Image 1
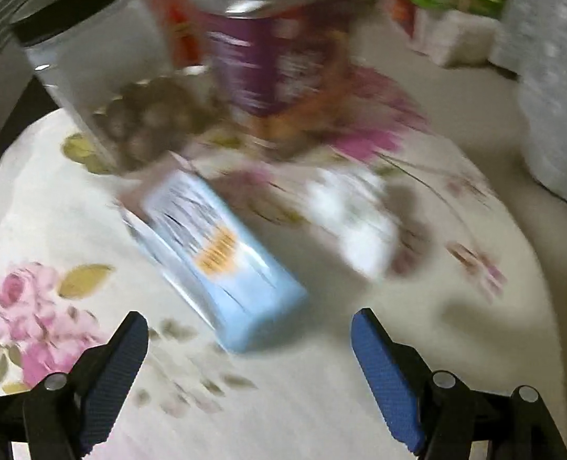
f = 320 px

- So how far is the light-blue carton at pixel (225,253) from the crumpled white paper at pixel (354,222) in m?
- 0.071 m
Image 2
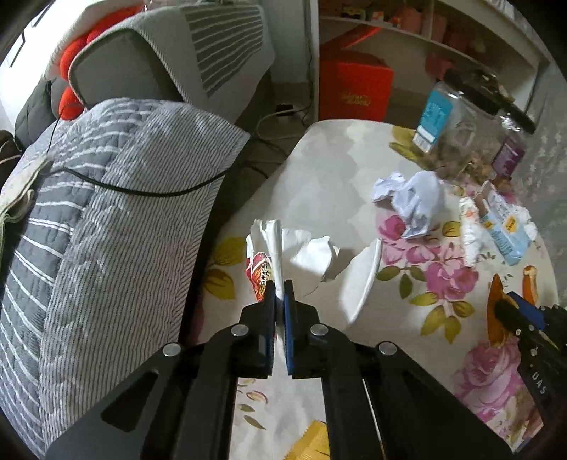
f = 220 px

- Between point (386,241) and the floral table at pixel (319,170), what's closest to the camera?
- point (386,241)
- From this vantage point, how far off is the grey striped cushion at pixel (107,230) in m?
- 0.130 m
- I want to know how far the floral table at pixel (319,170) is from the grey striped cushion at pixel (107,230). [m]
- 0.261 m
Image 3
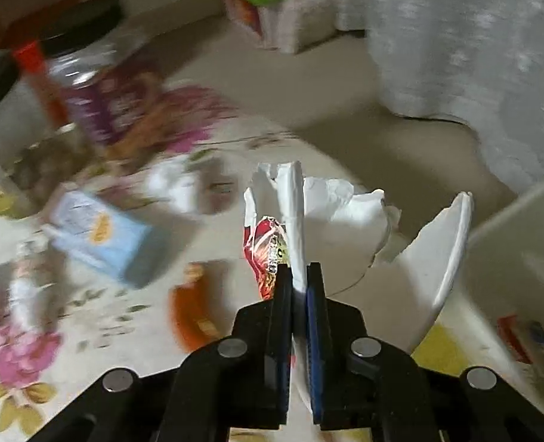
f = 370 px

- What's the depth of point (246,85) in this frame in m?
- 0.880 m
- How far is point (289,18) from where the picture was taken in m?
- 0.836 m
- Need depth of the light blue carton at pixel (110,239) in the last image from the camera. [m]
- 0.288 m
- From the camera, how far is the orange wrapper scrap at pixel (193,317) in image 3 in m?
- 0.262 m
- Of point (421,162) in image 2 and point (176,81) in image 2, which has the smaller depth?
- point (176,81) in image 2
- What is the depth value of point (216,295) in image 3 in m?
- 0.286 m
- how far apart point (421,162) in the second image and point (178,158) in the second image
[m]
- 0.340 m
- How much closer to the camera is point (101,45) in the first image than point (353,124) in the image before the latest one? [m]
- 0.191 m
